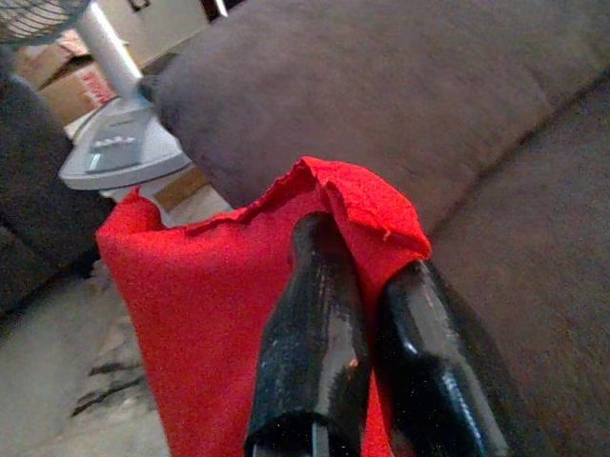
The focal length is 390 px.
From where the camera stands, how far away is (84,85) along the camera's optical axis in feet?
2.77

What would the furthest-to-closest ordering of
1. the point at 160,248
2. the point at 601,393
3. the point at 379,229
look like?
the point at 601,393 → the point at 160,248 → the point at 379,229

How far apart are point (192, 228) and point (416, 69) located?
19.9cm

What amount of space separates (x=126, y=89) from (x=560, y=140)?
63.5 cm

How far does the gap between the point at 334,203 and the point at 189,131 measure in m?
0.24

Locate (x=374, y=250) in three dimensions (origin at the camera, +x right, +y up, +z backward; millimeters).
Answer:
(12, -5, -67)

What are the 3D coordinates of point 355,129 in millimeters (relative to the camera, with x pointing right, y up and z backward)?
(34, 59, -246)

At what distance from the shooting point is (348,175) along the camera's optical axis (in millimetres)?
85

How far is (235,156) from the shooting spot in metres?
0.26

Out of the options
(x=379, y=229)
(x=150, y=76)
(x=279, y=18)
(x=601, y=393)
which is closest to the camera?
(x=379, y=229)

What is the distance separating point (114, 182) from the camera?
591mm

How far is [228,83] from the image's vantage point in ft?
0.87

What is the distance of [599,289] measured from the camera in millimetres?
234

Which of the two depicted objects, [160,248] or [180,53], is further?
[180,53]

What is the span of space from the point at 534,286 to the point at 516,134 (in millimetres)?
113

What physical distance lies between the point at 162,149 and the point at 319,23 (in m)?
0.38

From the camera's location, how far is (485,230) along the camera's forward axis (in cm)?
28.2

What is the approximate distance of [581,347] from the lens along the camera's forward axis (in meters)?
0.22

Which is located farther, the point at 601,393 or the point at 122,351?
the point at 122,351

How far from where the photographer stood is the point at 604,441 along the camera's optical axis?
0.646ft

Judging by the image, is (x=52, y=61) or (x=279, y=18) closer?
(x=279, y=18)

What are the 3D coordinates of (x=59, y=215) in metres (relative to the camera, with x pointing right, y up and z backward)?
(-0.541, 0.015, -0.852)

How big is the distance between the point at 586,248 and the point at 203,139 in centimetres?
27.3
